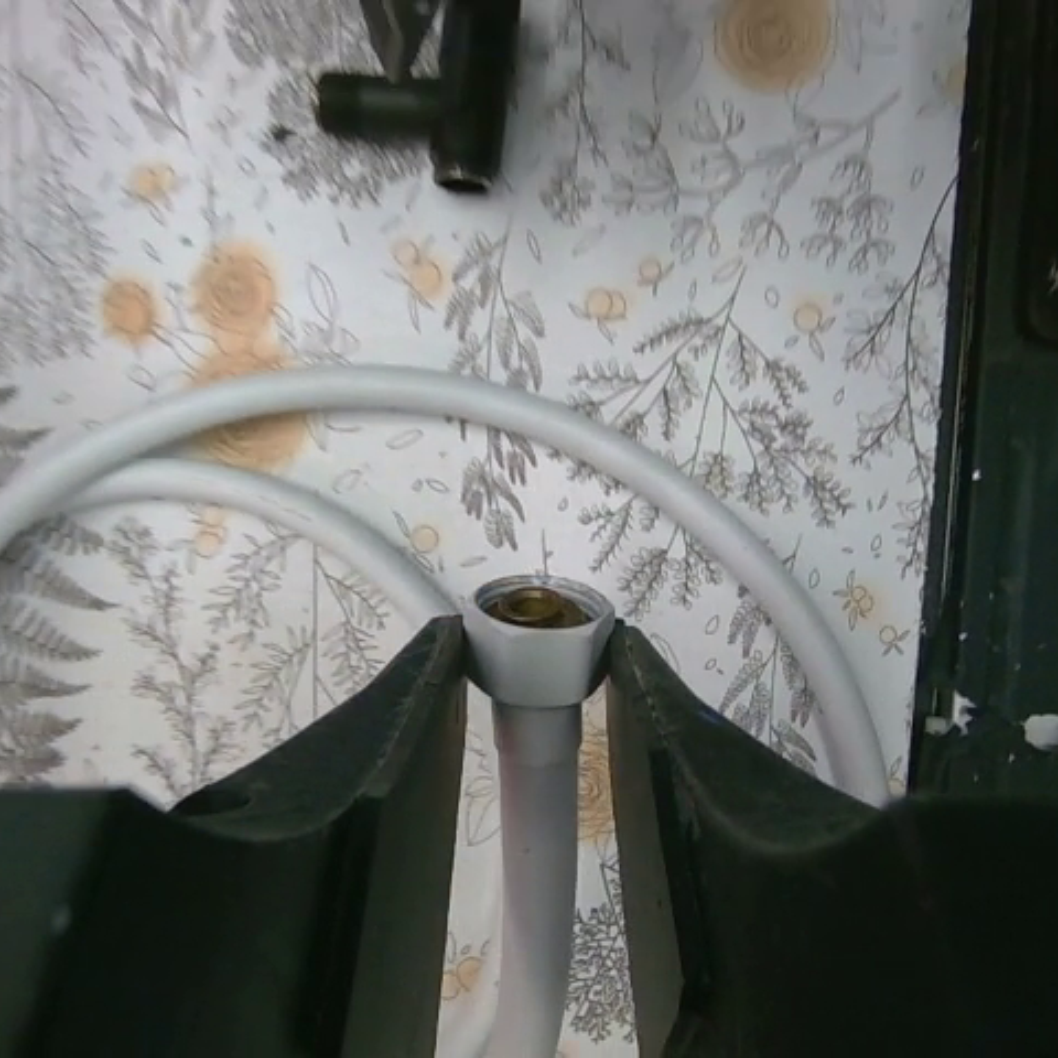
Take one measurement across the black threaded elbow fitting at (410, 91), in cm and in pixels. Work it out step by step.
Actual span ≈ 6.3 cm
Edge pixels: (318, 86), (509, 98)
Span in pixels = √((509 - 318)² + (98 - 86)²) = 191 px
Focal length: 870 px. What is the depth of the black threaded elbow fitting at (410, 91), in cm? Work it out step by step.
Distance = focal length × actual span / span in pixels = 870 × 6.3 / 191 = 28.7 cm
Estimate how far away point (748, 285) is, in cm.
28.7
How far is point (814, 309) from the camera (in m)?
0.29
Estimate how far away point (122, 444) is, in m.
0.28
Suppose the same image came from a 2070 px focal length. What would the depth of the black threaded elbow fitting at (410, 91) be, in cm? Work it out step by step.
Distance = focal length × actual span / span in pixels = 2070 × 6.3 / 191 = 68.3 cm
